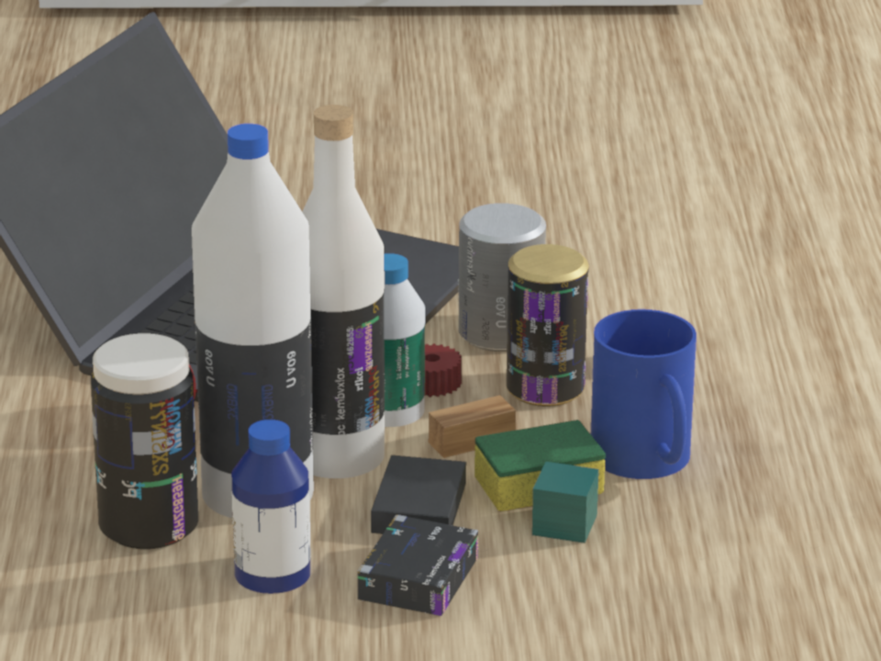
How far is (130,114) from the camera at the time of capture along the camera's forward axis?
2.651 m

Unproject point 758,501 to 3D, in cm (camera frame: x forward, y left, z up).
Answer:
(232.2, -25.0, -13.5)

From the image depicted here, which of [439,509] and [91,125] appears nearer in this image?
[439,509]

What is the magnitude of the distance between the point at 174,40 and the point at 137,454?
1.020 meters

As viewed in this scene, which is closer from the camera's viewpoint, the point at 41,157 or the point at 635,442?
the point at 635,442

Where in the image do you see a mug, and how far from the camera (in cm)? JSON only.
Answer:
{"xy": [643, 392], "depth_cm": 231.4}

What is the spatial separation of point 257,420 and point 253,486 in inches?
3.86

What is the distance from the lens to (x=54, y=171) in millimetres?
2546

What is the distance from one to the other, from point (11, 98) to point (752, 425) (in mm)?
957

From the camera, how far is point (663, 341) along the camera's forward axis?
2.377 meters

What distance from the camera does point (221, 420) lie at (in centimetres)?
225.9

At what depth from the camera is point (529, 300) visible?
240.7cm

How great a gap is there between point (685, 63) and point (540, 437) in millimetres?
865

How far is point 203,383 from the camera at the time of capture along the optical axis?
2260 millimetres

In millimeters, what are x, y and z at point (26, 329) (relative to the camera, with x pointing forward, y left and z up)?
(2569, 361, 1)

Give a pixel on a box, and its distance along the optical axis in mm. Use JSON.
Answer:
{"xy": [418, 565], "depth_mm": 2189}

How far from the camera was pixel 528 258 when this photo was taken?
2.424 metres

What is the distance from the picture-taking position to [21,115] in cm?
253.7

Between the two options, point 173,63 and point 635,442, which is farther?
point 173,63
